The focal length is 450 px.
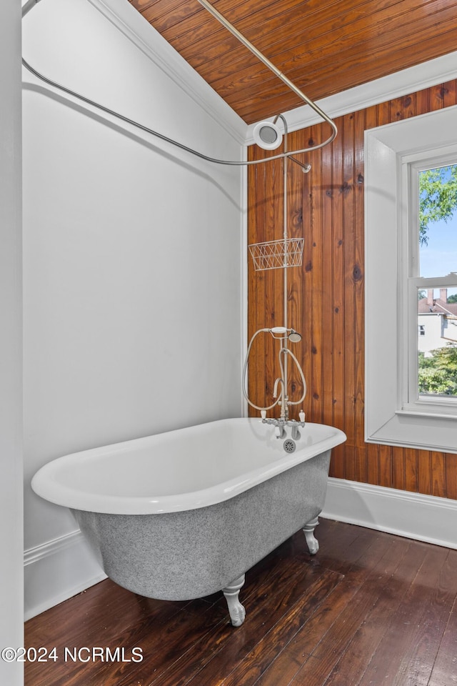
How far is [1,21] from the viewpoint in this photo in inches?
20.1

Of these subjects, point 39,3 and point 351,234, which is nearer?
point 39,3

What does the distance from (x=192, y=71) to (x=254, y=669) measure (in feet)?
9.55

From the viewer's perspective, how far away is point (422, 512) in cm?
240

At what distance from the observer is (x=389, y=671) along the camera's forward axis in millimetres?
1438

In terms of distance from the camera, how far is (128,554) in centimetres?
146

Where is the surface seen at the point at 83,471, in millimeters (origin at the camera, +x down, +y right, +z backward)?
(528, -596, -1847)

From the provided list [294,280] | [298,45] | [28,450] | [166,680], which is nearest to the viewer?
[166,680]

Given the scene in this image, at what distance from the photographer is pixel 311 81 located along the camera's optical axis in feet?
8.61

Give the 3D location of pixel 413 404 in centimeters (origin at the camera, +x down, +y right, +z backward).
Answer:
(34, 104, -253)

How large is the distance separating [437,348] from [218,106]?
6.55ft

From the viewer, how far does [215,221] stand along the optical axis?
2893mm

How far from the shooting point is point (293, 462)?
6.05 ft

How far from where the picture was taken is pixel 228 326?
300cm

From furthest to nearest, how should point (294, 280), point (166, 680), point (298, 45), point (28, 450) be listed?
1. point (294, 280)
2. point (298, 45)
3. point (28, 450)
4. point (166, 680)

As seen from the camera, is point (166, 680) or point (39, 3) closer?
point (166, 680)

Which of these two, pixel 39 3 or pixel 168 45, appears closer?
pixel 39 3

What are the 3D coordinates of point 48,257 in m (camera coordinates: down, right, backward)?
(-0.36, -0.77, -1.91)

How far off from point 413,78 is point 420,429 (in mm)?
1887

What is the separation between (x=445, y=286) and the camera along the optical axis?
8.02 feet

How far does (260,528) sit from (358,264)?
5.28ft

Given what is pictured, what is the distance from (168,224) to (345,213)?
106 cm

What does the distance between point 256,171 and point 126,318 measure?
1.53m
